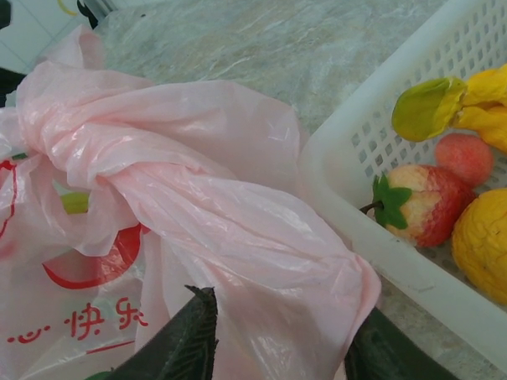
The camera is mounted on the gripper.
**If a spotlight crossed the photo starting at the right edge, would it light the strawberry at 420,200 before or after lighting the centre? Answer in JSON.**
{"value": "before"}

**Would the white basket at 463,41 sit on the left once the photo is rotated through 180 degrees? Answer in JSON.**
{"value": "yes"}

